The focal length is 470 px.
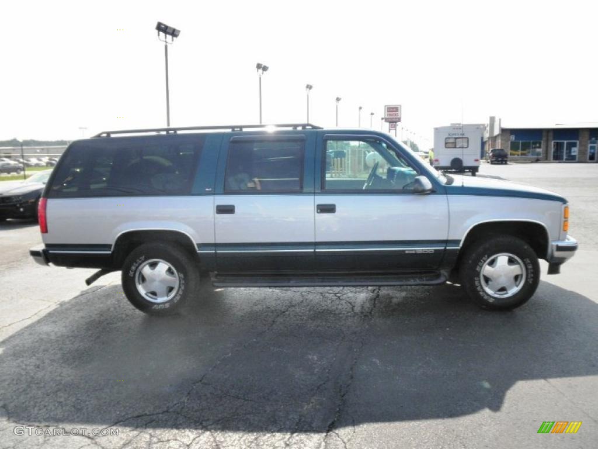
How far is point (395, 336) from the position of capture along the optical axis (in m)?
4.48

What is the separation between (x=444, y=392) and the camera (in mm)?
3412

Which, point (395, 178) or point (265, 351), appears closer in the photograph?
point (265, 351)

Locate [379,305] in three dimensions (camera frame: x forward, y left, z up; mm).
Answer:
(5387, -929, -929)

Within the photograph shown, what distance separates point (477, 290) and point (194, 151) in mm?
3364

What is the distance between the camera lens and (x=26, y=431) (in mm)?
3068

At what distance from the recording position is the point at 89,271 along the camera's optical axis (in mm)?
7508

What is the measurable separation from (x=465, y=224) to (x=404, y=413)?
237cm

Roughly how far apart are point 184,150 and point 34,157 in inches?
2949

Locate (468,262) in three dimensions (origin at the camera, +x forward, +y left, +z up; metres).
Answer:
(4.96, -1.79, -0.40)

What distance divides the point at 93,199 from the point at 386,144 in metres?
3.20

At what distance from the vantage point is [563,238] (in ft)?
16.5

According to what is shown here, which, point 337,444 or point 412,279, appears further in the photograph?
point 412,279

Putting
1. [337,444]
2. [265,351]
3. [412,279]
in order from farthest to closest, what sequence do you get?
[412,279], [265,351], [337,444]

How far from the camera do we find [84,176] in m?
5.07

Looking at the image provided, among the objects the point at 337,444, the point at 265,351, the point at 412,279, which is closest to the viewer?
the point at 337,444

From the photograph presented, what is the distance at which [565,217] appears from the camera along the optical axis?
5.04m

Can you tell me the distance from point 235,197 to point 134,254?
49.2 inches

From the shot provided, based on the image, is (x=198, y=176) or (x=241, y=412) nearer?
(x=241, y=412)

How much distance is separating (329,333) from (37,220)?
1100cm

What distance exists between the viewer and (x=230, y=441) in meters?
2.89

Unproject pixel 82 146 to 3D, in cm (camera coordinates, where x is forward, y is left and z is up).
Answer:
(515, 238, 86)

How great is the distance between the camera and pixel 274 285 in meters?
4.88
